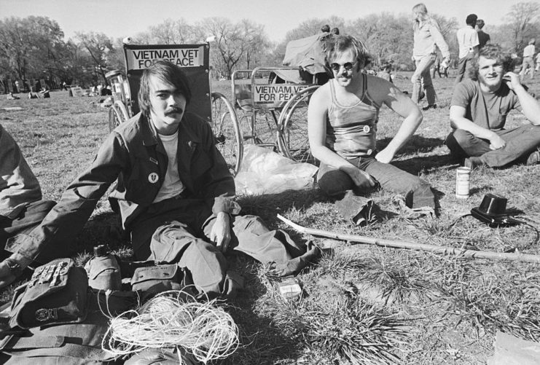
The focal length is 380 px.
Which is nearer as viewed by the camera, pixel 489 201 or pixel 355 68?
pixel 489 201

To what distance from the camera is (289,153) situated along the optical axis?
4.44 metres

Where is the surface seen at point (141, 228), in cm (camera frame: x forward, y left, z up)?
(244, 82, -29)

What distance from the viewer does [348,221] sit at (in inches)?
109

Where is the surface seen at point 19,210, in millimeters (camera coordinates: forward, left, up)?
(2561, 1682, -186)

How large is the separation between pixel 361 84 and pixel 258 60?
225 ft

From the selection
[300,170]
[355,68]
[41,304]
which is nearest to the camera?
[41,304]

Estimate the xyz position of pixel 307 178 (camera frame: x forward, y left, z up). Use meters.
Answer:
(3.75, -0.36, 0.04)

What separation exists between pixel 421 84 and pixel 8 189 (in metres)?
7.38

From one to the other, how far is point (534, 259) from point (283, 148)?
274 centimetres

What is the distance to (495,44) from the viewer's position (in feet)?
12.2

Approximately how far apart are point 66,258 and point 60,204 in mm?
600

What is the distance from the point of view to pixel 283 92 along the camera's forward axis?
459 centimetres

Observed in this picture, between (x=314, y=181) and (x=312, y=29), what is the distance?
2889 inches

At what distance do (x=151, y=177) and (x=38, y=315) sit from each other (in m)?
1.18

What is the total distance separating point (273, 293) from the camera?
2.02 m

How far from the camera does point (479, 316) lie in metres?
1.70

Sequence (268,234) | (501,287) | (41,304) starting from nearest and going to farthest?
(41,304), (501,287), (268,234)

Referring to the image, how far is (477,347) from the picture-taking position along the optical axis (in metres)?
1.58

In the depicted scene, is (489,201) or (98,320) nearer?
(98,320)

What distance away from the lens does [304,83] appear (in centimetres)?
482

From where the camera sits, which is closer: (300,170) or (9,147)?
(9,147)

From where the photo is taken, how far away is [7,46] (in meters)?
55.7
